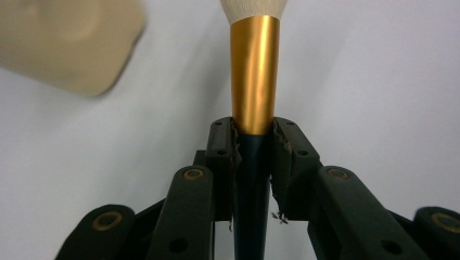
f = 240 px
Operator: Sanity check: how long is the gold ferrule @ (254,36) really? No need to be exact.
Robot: approximately 4 centimetres
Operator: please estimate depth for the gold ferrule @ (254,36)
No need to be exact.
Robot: approximately 8 centimetres
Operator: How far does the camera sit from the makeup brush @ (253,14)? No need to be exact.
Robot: approximately 8 centimetres
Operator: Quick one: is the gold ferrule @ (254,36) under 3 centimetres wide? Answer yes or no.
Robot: yes
